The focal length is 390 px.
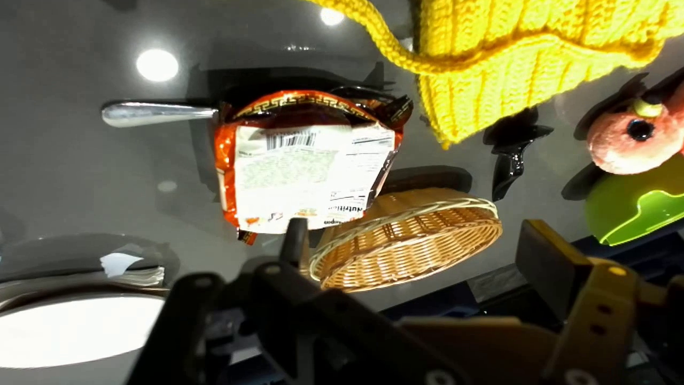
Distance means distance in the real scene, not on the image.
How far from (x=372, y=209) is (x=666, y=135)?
1.004ft

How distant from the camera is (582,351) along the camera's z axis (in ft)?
0.250

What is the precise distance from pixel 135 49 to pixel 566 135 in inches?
17.12

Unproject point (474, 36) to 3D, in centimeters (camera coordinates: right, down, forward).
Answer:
(8.1, -9.6, 24.1)

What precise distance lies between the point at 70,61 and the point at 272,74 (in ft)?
0.361

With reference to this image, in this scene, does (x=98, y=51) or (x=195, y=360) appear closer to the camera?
(x=195, y=360)

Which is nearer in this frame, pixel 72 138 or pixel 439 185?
pixel 72 138

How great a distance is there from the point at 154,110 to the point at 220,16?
78 mm

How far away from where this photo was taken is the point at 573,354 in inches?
2.96

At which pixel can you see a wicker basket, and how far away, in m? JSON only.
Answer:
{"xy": [412, 257], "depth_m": 0.486}

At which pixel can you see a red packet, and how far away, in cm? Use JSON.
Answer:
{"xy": [307, 170], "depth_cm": 28.0}

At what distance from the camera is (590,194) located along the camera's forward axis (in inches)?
23.21

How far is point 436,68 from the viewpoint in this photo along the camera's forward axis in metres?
0.257

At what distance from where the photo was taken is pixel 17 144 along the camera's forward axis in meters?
0.244

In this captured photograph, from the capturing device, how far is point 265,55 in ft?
0.794

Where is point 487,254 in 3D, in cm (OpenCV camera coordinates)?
(28.5, 12.2, 77.5)

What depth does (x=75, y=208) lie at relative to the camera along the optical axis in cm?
31.0

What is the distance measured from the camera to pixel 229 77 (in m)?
0.248

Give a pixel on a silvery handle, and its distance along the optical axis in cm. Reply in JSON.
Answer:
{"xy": [158, 114], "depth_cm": 25.3}
